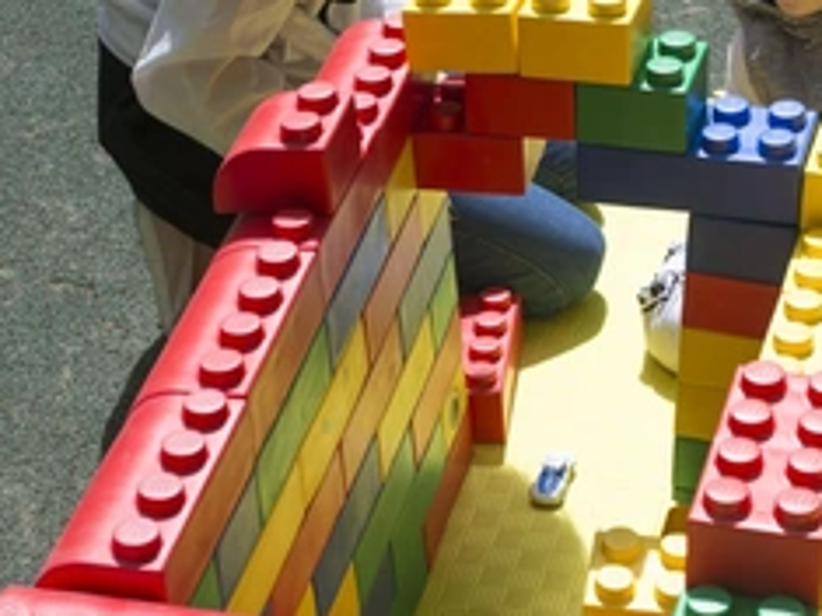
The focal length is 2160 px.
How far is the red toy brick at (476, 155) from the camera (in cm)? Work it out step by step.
Opposite edges: (462, 79), (462, 193)
Physical span ≈ 9.1 cm
Span in pixels = 193 − 79 = 114 px
Distance = focal length × physical span ÷ span in pixels = 2160 × 9.1 ÷ 114 = 172.4 cm
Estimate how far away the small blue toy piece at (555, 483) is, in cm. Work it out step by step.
Opposite edges: (564, 456), (540, 509)
Physical span ≈ 5.3 cm
Span in pixels = √((564 − 540)² + (509 − 456)²) = 58 px
Distance = focal length × physical span ÷ span in pixels = 2160 × 5.3 ÷ 58 = 197.4 cm
